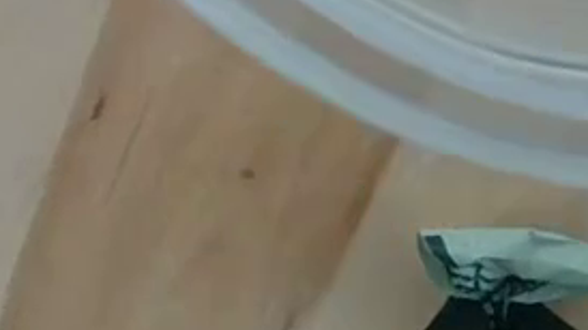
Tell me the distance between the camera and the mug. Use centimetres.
No mug visible

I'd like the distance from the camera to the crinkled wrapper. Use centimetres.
Approximately 10.0 cm

